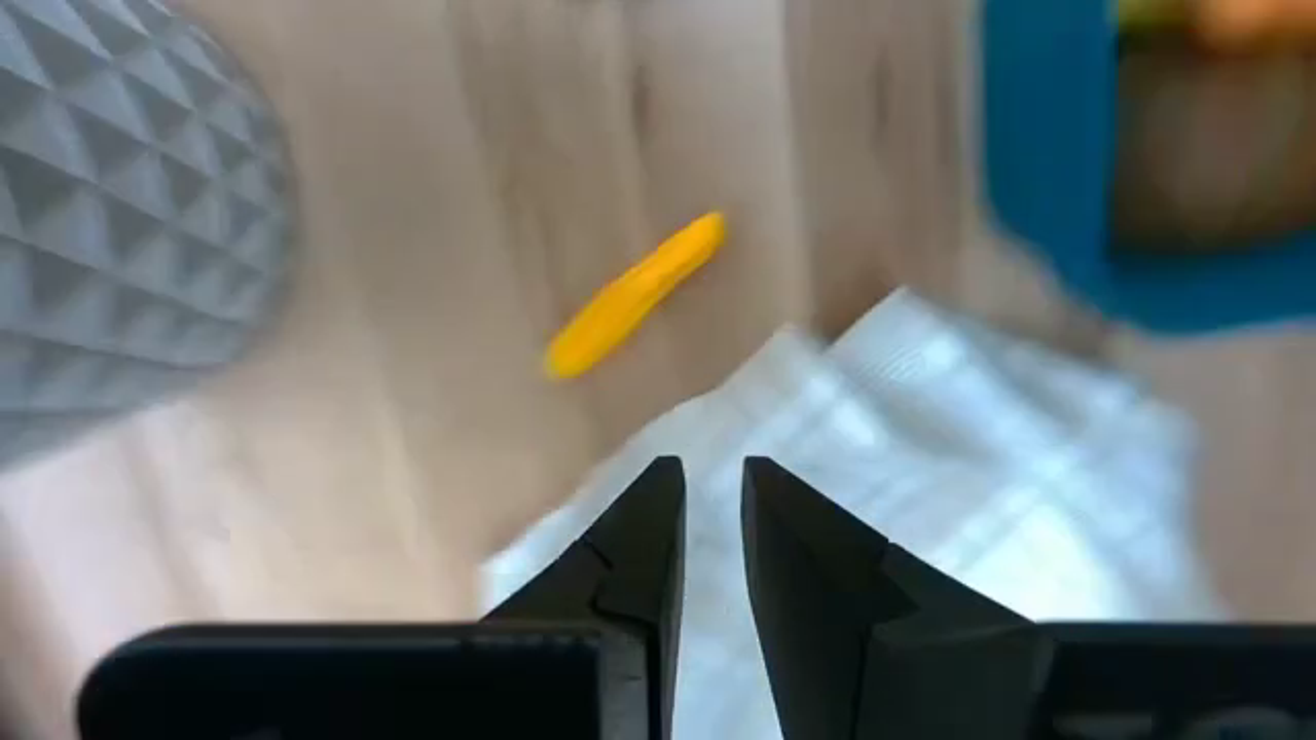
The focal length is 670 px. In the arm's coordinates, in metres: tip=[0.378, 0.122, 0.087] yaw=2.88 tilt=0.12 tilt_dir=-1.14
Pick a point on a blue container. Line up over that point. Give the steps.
Blue container: pixel (1181, 294)
Where the gripper would land: (720, 355)
Offset right in the image ≈ 0.095 m
Offset up in the image ≈ 0.027 m
Image right, in the arm's axes = (cos(yaw), sin(yaw)) = (cos(2.88), sin(2.88)) = (-0.966, 0.259)
Image up, in the arm's axes = (-sin(yaw), cos(yaw)) = (-0.259, -0.966)
Move = offset right × image right + offset up × image up = 0.095 × (-0.966, 0.259) + 0.027 × (-0.259, -0.966) = (-0.099, -0.001) m
Target = tip + move = (0.378, 0.122) + (-0.099, -0.001) = (0.279, 0.121) m
Length of the move = √((-0.099)² + (-0.001)²) = 0.099 m
Lined up before moving (within 0.02 m)? 0.099 ≥ 0.02, so no
